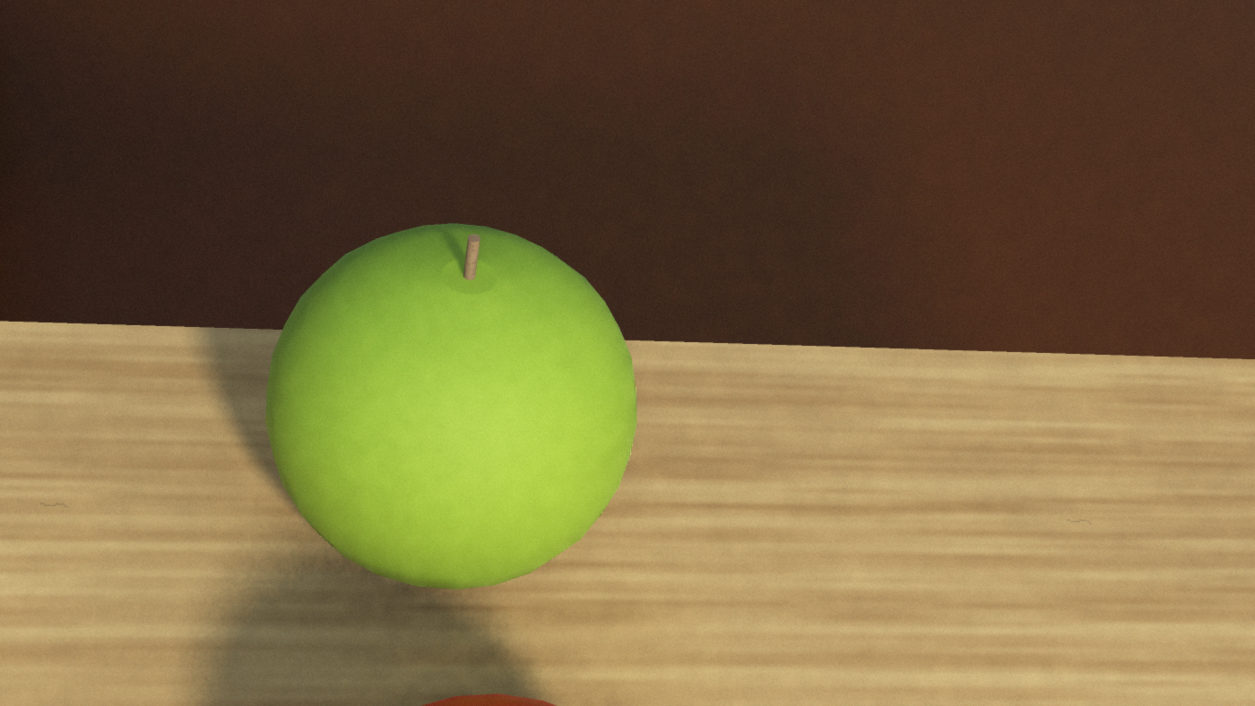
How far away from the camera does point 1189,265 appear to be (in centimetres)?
189.0

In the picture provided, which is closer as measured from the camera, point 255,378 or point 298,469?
point 298,469

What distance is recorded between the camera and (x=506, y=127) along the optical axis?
1.89 meters

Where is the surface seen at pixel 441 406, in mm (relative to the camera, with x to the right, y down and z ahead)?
(-37, 11, 439)

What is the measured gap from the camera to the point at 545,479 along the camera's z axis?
448mm

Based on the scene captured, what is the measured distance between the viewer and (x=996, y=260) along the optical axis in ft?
6.09

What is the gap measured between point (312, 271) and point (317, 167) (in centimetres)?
13.1

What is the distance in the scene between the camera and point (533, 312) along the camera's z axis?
45.1 cm

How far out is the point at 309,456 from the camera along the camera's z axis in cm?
45.1

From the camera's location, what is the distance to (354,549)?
0.46m

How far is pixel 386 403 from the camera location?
0.44 m

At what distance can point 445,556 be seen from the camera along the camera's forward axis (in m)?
0.45

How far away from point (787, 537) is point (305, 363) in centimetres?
12.8

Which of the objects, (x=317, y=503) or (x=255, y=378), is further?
(x=255, y=378)

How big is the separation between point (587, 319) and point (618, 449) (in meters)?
0.03

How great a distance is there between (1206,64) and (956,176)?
0.36 meters

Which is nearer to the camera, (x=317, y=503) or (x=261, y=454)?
(x=317, y=503)

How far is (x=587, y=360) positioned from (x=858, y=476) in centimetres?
10.6

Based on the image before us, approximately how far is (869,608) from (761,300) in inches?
50.17

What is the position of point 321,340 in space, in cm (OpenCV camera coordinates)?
(-6.3, -0.2, 45.0)

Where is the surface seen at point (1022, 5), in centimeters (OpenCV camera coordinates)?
(38.8, -34.1, 216.7)
